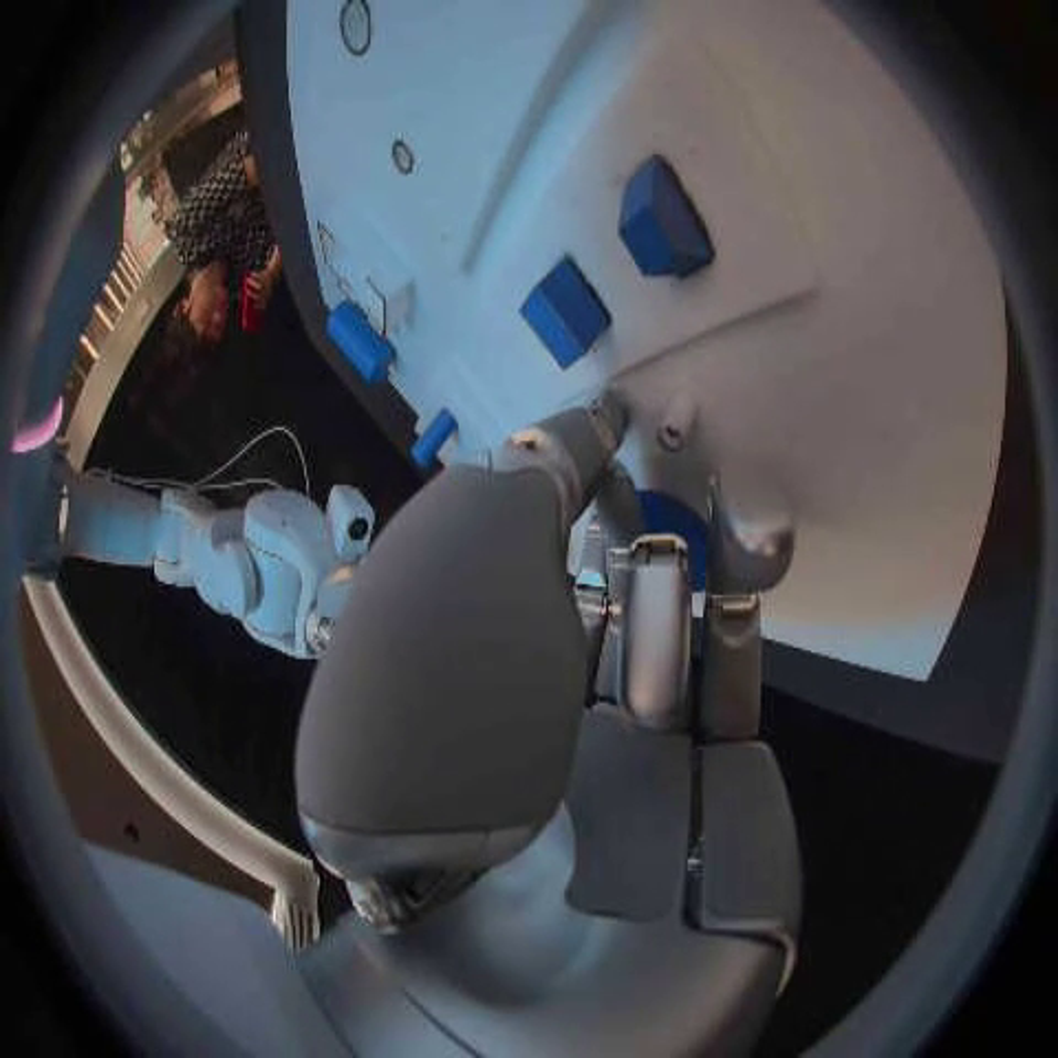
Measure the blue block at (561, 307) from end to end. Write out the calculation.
True size ≈ 2.0 cm
Edges: (541, 280), (590, 345)
Apparent size = √((590 − 541)² + (345 − 280)²) = 81 px
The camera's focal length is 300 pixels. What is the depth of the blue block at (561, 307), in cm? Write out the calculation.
Distance = focal length × true size / apparent size = 300 × 2.0 / 81 = 7.4 cm
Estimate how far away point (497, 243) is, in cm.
8.7
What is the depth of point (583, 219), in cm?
6.2
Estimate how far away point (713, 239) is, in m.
0.04
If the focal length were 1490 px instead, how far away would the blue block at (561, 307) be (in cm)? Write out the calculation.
Distance = focal length × true size / apparent size = 1490 × 2.0 / 81 = 36.8 cm
